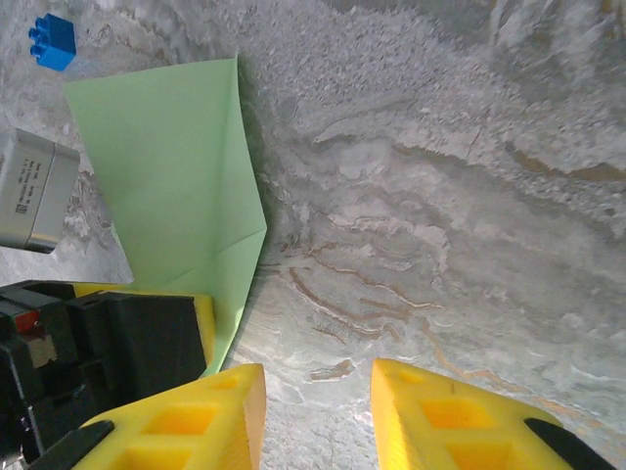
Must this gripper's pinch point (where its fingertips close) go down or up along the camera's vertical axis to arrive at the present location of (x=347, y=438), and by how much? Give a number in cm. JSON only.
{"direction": "down", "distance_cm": 5.2}

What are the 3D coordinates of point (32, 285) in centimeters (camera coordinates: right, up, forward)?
(-13.1, -2.3, 17.6)

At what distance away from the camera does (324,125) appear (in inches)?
6.75

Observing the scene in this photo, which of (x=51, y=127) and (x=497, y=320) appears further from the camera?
(x=51, y=127)

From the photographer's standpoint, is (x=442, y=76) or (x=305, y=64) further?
(x=305, y=64)

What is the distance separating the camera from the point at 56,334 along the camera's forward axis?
137mm

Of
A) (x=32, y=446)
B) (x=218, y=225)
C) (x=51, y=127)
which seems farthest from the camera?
(x=51, y=127)

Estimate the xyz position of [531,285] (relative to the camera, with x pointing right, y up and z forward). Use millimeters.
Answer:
(70, -16, 122)

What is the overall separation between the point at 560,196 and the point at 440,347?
0.065 metres

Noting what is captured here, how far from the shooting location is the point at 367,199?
15.8 centimetres

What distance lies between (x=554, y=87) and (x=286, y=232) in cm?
11.9

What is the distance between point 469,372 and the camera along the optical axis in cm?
13.4

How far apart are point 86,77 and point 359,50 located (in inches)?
10.50

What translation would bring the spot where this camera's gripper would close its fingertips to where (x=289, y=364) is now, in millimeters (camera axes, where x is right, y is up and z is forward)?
(-13, -26, 90)

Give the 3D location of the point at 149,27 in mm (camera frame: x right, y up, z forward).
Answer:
(-113, 142, 259)

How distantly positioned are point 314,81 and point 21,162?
122 mm

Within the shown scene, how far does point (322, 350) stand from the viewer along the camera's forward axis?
171mm

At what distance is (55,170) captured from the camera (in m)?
0.151

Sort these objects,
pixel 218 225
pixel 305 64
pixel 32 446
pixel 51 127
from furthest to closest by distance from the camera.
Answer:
pixel 51 127 > pixel 218 225 > pixel 305 64 > pixel 32 446

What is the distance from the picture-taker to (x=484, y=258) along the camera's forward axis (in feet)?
0.429

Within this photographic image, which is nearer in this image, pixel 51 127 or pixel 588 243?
pixel 588 243

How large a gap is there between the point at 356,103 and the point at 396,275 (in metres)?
0.074

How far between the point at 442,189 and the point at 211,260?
13.5 centimetres

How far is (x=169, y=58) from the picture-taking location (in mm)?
244

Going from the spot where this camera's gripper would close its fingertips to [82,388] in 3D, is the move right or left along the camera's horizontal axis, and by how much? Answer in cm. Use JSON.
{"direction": "left", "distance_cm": 8.2}

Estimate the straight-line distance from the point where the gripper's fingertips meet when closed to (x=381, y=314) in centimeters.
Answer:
6.6

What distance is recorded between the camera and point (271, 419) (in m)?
0.190
